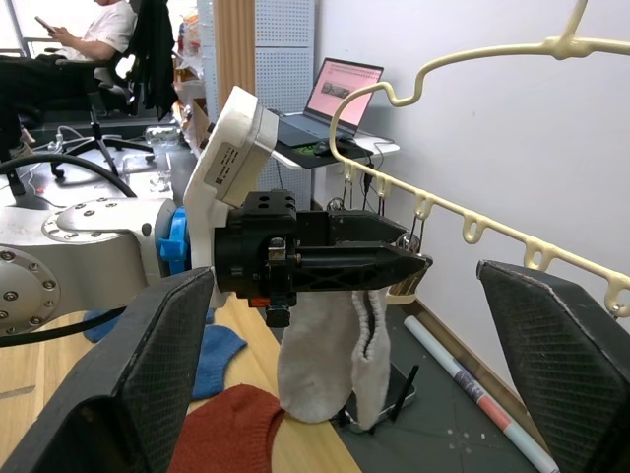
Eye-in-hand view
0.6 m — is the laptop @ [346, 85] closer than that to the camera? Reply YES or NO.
NO
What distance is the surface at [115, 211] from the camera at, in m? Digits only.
0.21
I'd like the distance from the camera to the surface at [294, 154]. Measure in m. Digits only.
1.07
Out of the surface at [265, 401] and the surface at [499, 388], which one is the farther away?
surface at [499, 388]
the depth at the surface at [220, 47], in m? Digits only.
0.53
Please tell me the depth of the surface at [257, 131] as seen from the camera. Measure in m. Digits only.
0.16
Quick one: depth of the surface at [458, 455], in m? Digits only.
1.01
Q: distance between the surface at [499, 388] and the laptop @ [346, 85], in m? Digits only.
1.07
